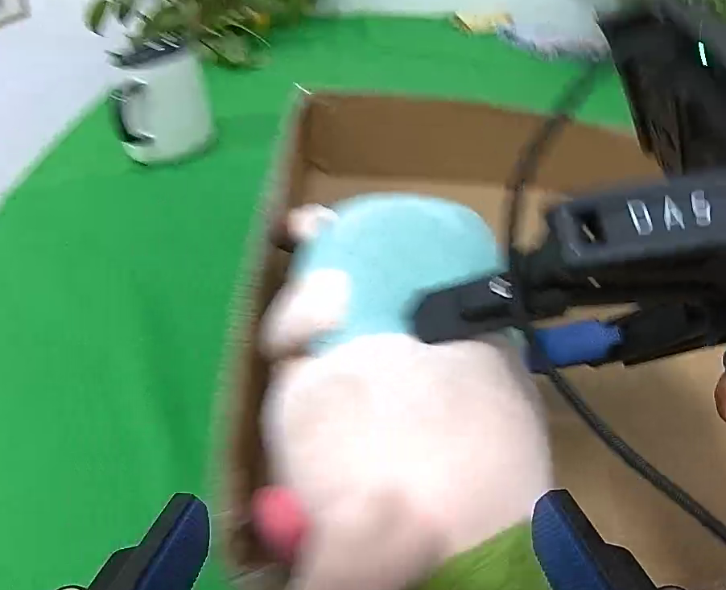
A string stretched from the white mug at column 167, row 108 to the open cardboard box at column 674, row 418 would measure 18.9 inches.
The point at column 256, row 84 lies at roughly 24.8 inches from the camera.
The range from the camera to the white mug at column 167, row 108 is 16.7 inches.
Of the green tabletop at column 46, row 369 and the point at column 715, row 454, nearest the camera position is the point at column 715, row 454.
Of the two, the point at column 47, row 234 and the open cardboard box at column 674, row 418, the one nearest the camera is the open cardboard box at column 674, row 418.
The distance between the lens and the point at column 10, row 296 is 12.8 inches.
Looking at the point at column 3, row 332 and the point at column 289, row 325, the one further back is the point at column 3, row 332.
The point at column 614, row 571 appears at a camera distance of 2.9 inches.
